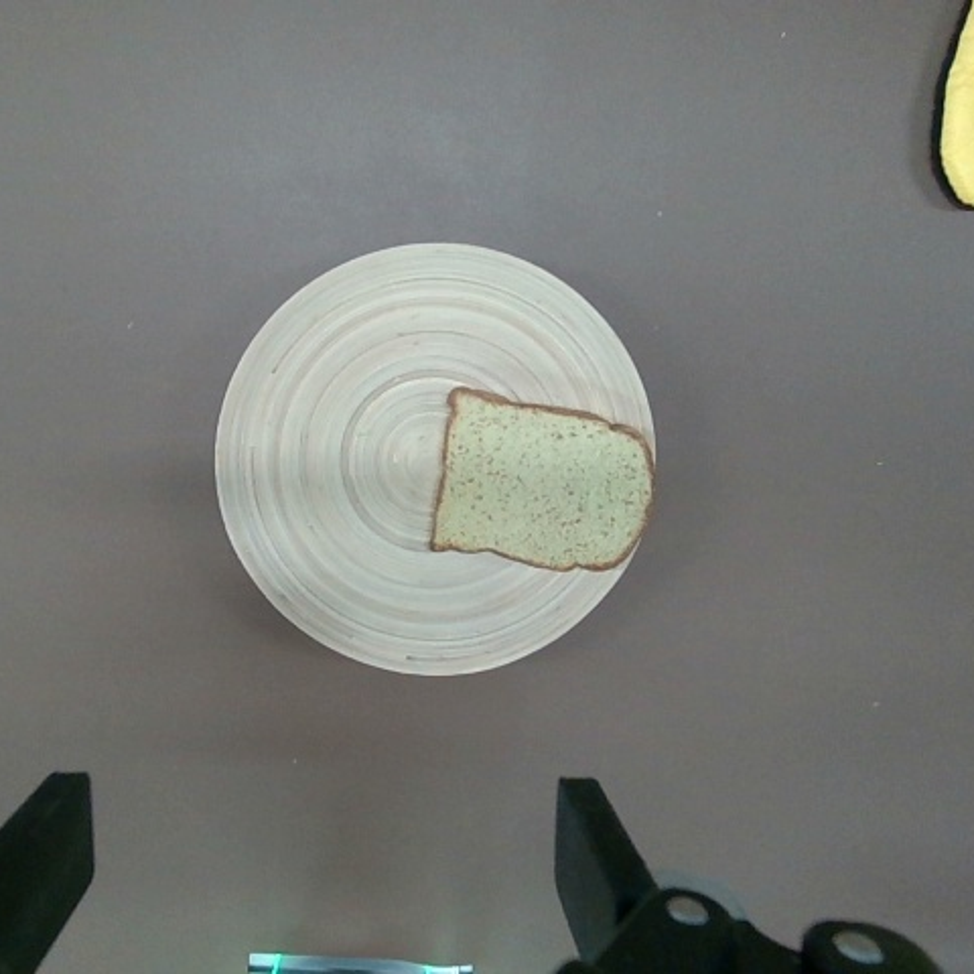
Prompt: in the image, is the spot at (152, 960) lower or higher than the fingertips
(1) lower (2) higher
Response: 1

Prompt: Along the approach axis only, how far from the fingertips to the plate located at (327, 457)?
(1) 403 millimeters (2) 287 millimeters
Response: 1

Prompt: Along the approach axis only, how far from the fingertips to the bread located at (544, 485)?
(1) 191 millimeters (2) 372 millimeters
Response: 2

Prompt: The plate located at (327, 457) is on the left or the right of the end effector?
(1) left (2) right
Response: 1

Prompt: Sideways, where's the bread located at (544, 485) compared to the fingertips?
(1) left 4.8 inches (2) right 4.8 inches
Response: 2

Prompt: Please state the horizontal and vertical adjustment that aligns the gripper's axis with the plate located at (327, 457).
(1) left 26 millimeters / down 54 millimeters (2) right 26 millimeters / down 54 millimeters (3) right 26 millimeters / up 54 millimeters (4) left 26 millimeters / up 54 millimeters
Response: 4

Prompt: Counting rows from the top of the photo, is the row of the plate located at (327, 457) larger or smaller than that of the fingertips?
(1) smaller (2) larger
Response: 1

